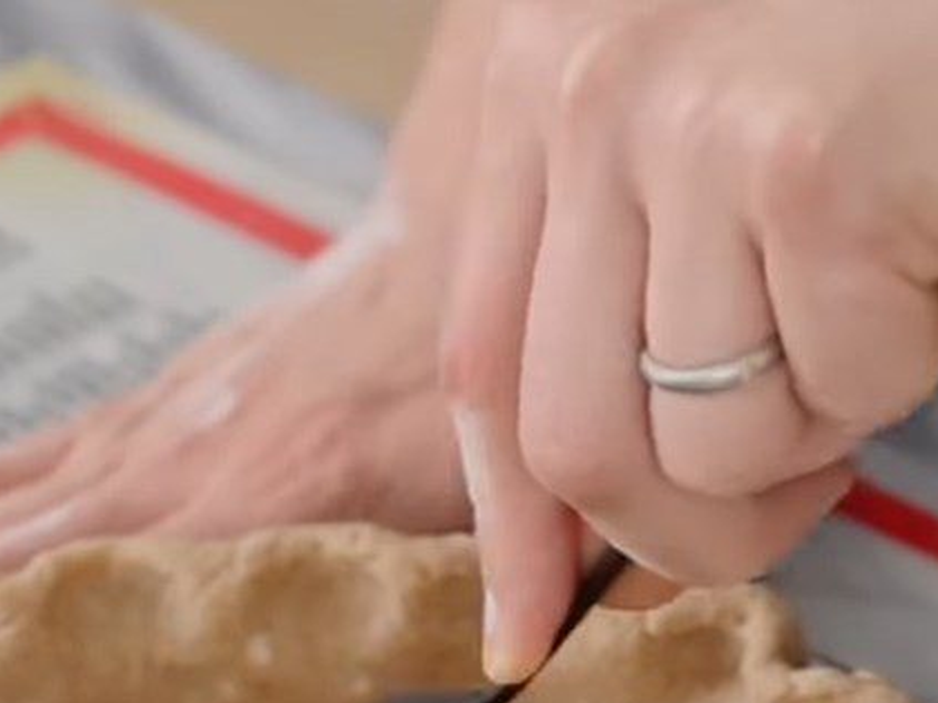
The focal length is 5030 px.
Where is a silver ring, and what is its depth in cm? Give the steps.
Location: (713, 371)
Edge pixels: (646, 380), (782, 360)
Size in the image = √((782 - 646)² + (380 - 360)²) = 137 px
Real size ≈ 1.9 cm
Depth = focal length × real size / size in the image = 5030 × 1.9 / 137 = 69.8 cm
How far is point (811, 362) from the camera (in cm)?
69.5
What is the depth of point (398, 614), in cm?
81.7
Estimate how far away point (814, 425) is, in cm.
70.9
